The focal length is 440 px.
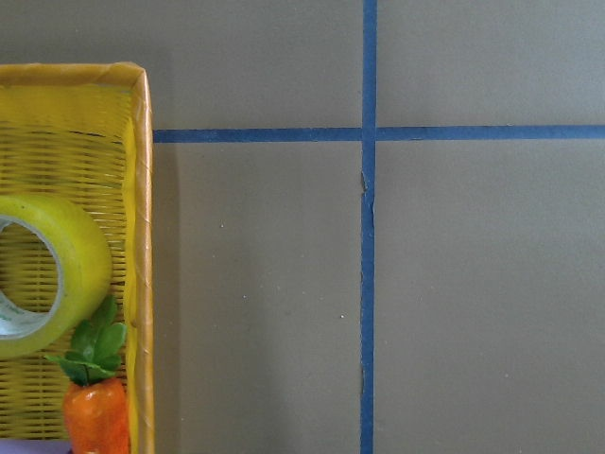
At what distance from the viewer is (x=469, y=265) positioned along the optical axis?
0.34 metres

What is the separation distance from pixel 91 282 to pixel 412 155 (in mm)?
250

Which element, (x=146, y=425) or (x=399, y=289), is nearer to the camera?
(x=146, y=425)

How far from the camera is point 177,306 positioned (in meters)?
0.34

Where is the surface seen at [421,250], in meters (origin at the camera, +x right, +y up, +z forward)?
(0.091, -0.019, 0.338)

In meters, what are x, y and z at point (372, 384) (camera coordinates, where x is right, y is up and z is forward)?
(0.055, -0.125, 0.345)

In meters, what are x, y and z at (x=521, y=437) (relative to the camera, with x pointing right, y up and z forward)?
(0.173, -0.168, 0.346)

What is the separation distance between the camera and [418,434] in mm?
347

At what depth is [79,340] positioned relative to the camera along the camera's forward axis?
1.042 ft

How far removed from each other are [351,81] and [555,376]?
28.0 centimetres

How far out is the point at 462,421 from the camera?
1.135ft

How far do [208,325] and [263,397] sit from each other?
72 millimetres

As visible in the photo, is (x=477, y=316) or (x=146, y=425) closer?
(x=146, y=425)

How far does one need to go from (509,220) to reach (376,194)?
10.4 centimetres

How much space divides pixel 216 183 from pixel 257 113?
0.06 meters

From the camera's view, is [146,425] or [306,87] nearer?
[146,425]

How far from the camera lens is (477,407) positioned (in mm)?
345

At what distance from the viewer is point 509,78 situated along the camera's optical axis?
329mm

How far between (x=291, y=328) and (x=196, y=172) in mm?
142

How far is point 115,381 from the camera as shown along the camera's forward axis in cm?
31.7

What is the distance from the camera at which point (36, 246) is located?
336 millimetres
